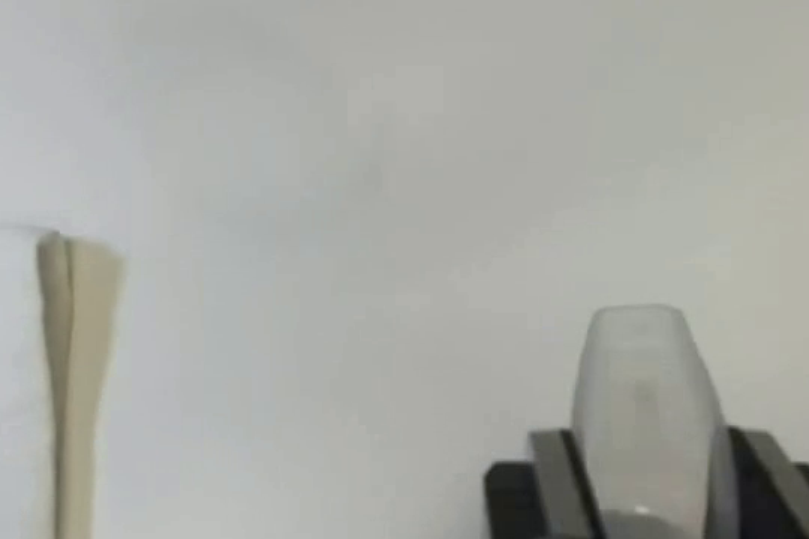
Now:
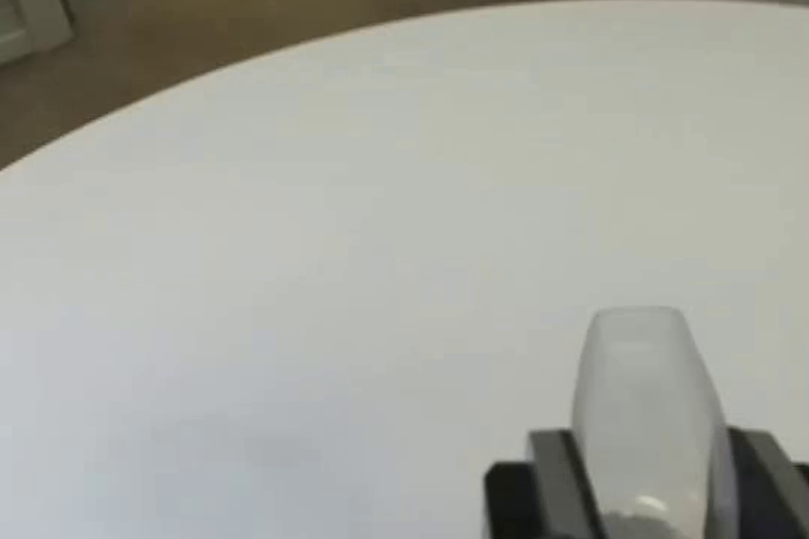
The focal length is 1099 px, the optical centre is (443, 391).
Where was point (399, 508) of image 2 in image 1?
[428, 137]
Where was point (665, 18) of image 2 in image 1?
out of view
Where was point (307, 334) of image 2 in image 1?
out of view
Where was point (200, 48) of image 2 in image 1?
out of view
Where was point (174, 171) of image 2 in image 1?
out of view
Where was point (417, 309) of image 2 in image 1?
out of view
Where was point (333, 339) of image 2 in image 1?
out of view
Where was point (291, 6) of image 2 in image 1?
out of view
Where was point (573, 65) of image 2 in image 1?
out of view
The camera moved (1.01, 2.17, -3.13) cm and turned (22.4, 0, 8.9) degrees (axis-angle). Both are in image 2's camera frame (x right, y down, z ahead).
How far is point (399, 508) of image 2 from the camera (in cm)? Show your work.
Match in image 1: (428, 137)
Lens distortion: small
Without the rotation = (428, 137) rotated by (-22.4, 0, -8.9) degrees = (423, 576)
Parallax in y = 576 - 508 = 68 px
Pixels from centre = 576 - 391 = 185 px
Depth = (focal length · move down - pixels from centre · move ahead) / parallax = (1099 · 2.17 - 185 · (-3.13)) / 68 = (2384.83 - (-579.05)) / 68 = 2963.88 / 68 = 43.6 cm
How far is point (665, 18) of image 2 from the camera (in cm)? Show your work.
Match in image 1: out of view, so can't triangulate
Depth ≈ 60.3 cm
